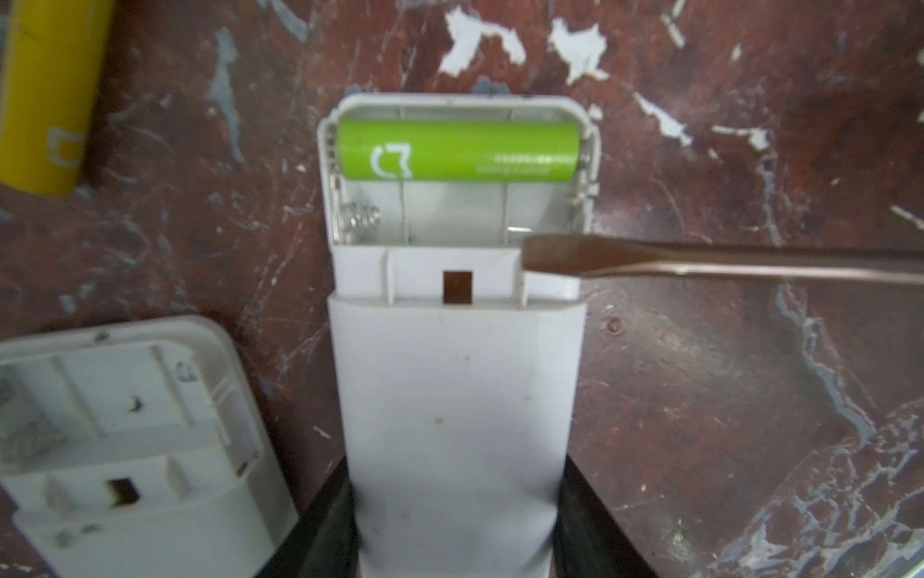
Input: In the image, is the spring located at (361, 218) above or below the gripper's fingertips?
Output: above
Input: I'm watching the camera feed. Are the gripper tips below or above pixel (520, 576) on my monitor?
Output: above
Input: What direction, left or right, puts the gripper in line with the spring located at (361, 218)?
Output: left
